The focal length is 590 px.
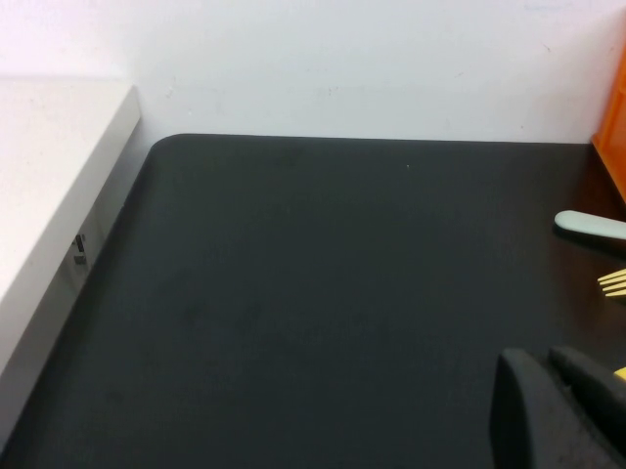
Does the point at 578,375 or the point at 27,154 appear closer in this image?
the point at 578,375

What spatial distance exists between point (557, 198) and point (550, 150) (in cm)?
7.4

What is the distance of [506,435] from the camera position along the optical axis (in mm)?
103

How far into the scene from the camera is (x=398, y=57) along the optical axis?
49.9 cm

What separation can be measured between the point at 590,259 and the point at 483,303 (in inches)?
3.63

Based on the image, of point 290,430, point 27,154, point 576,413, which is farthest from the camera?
point 27,154

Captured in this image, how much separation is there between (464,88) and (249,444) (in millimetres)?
355

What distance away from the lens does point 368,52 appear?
0.50 metres

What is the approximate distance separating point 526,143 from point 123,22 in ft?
1.19

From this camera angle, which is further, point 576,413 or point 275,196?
point 275,196

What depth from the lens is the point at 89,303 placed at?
38.0 cm

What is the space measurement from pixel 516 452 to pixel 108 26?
0.51m

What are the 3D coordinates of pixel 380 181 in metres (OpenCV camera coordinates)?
(0.058, -0.050, 0.485)

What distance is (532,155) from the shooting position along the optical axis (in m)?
0.51

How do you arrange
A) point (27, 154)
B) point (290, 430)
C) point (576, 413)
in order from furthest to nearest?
point (27, 154), point (290, 430), point (576, 413)

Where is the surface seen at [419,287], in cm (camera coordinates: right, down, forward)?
(7.2, 3.0, 39.0)

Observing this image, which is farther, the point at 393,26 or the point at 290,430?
the point at 393,26

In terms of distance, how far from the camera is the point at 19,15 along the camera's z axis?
0.51 metres

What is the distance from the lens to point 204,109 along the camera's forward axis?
54.2 centimetres

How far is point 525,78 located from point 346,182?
17.7 cm

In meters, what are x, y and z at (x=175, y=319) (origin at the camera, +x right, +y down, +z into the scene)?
(-0.083, 0.049, 0.369)

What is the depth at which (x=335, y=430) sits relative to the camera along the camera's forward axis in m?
0.31

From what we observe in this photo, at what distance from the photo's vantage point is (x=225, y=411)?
1.041 feet
